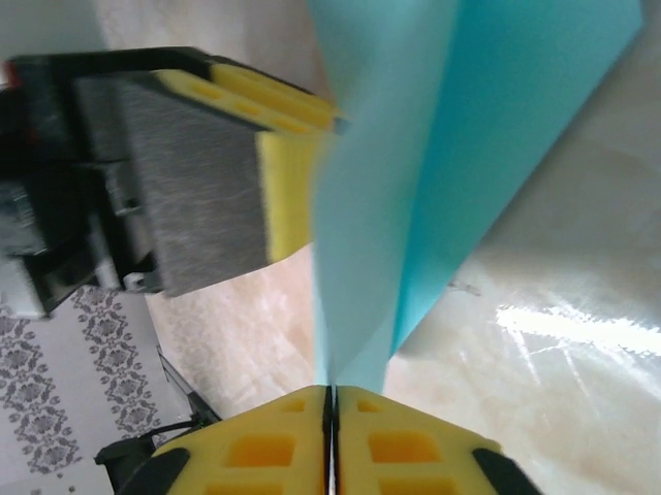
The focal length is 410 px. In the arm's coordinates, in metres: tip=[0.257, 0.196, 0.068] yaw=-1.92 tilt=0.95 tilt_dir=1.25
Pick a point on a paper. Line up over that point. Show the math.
Paper: pixel (413, 155)
Going straight down, the gripper lands at: (490, 314)
Offset right in the picture ≈ -0.029 m
Offset up in the picture ≈ 0.045 m
Picture right, in the arm's axes = (cos(yaw), sin(yaw)) = (cos(-1.92), sin(-1.92)) = (-0.342, -0.940)
Picture up, in the arm's axes = (-sin(yaw), cos(yaw)) = (0.940, -0.342)
Move = offset right · picture right + offset up · picture up = -0.029 · (-0.342, -0.940) + 0.045 · (0.940, -0.342) = (0.052, 0.012) m
Goal = tip + move = (0.257, 0.196) + (0.052, 0.012) = (0.309, 0.208) m
Distance to move = √(0.052² + 0.012²) = 0.053 m
Lined up before the move (within 0.02 m)? 0.053 ≥ 0.02, so no
